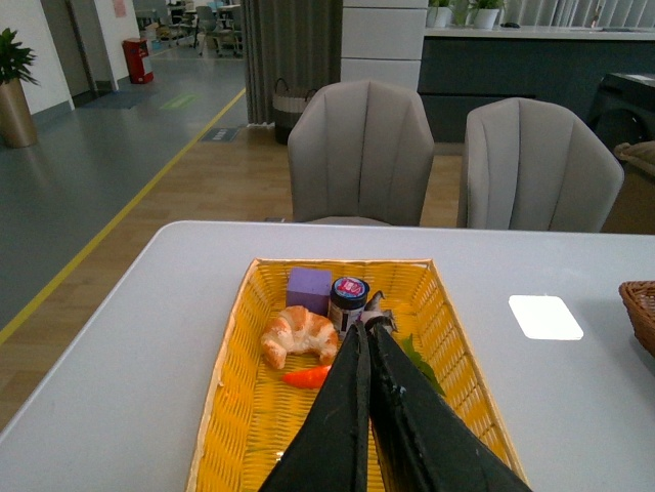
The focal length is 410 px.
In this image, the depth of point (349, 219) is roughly 1388mm.
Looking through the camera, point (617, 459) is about 427mm away.
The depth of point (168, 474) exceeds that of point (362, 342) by 321mm.
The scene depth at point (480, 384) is 431mm.
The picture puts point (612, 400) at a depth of 492mm.
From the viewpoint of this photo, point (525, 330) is 596mm away.
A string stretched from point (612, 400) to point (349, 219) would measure 979mm.
